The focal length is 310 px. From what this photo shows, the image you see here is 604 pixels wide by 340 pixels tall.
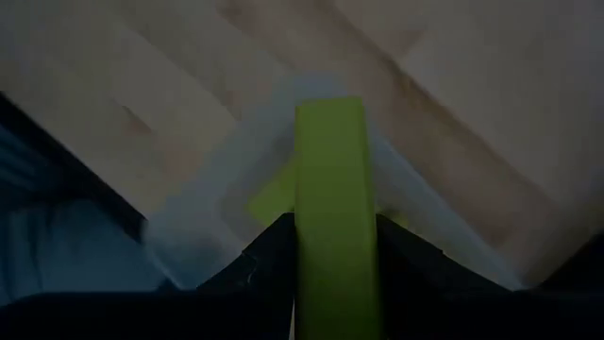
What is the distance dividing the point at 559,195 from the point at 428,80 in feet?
0.347

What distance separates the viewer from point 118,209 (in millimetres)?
233

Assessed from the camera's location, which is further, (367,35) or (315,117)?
(367,35)

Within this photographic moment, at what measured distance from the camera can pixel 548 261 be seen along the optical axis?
0.191m

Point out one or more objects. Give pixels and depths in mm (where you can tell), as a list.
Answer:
- clear tray (217, 208)
- upright yellow-green block (330, 208): 89 mm

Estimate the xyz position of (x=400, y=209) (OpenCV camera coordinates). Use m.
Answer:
(0.063, 0.024, 0.201)

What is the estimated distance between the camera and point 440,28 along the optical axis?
0.183 metres

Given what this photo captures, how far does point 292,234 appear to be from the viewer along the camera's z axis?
85mm

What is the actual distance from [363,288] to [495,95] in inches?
6.42

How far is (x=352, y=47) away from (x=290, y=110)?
5.5 centimetres

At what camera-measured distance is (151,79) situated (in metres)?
0.215

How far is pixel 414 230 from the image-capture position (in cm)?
20.2

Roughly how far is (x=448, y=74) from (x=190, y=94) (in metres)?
0.170

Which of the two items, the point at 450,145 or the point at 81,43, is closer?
the point at 450,145

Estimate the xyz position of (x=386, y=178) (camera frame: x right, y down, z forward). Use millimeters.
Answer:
(53, 4, 200)

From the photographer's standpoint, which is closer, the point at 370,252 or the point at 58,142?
the point at 370,252

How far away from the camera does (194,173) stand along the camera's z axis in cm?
22.0

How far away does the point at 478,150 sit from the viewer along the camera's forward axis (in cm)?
18.9
